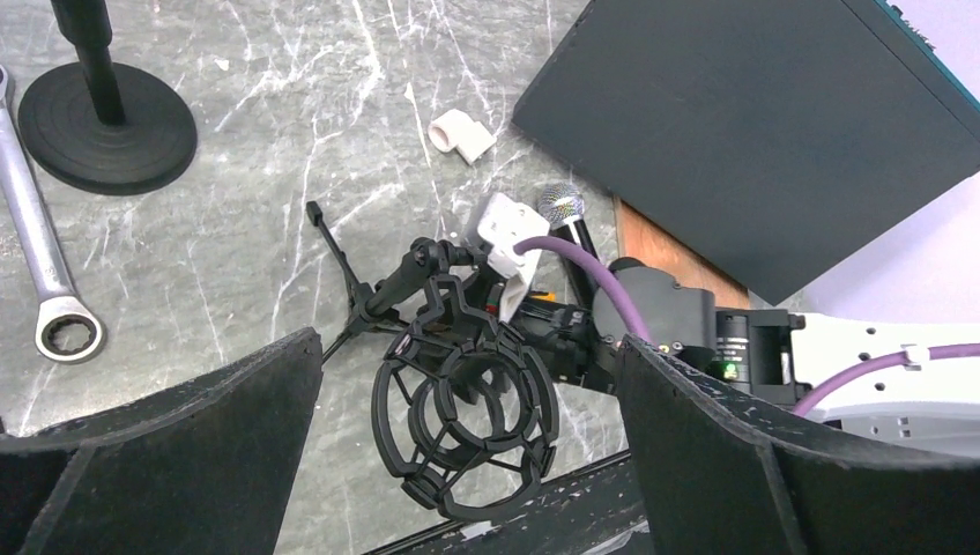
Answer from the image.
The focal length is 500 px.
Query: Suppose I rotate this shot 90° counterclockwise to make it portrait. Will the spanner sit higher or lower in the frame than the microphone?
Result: lower
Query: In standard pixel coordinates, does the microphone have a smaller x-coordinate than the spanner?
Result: no
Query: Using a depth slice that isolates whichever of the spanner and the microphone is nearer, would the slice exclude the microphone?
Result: yes
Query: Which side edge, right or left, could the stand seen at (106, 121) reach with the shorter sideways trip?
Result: left
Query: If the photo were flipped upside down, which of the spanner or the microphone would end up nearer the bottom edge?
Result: the microphone
